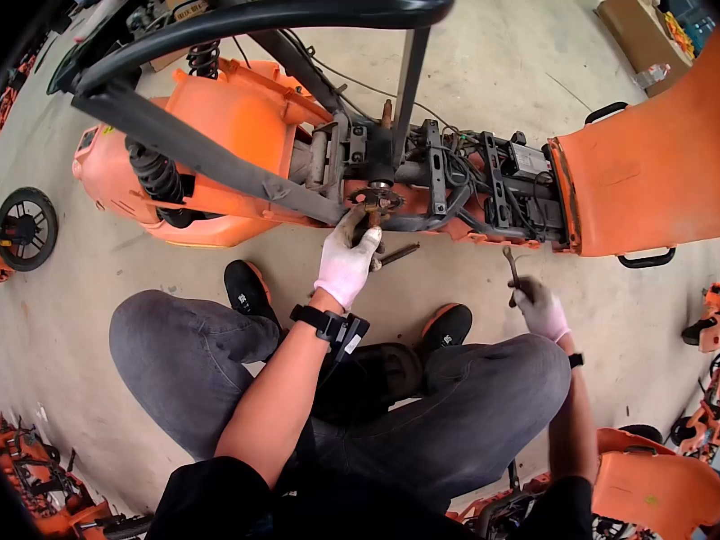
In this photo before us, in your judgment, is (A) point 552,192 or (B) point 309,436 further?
(A) point 552,192

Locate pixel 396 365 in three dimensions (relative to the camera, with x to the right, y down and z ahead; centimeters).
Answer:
(7.4, 20.1, 55.5)

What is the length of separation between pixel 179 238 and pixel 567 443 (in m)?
0.67

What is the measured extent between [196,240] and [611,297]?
1.15 m

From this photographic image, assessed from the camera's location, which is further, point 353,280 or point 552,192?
point 552,192

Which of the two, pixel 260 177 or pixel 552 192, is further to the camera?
pixel 552 192

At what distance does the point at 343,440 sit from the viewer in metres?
0.35

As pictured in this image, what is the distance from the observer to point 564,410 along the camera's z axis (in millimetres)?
287

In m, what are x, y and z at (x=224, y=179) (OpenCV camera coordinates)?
(-0.125, -0.082, 0.223)

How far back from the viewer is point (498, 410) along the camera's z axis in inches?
9.19

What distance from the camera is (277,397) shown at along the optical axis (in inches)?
10.75

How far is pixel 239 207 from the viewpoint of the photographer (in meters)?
0.34

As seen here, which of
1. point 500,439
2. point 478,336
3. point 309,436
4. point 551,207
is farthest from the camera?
point 478,336

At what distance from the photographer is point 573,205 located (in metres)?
0.41

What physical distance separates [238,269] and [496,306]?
24.87 inches

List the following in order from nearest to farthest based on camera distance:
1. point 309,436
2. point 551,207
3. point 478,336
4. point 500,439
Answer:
point 500,439 < point 309,436 < point 551,207 < point 478,336

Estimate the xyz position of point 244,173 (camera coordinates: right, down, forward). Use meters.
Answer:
(-0.109, -0.090, 0.235)

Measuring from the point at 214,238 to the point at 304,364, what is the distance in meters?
0.24

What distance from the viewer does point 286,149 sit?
1.332ft

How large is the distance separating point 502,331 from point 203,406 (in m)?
0.67

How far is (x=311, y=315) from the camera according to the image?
0.33m

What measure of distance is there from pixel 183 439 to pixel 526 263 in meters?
0.81

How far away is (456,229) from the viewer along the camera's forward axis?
19.20 inches
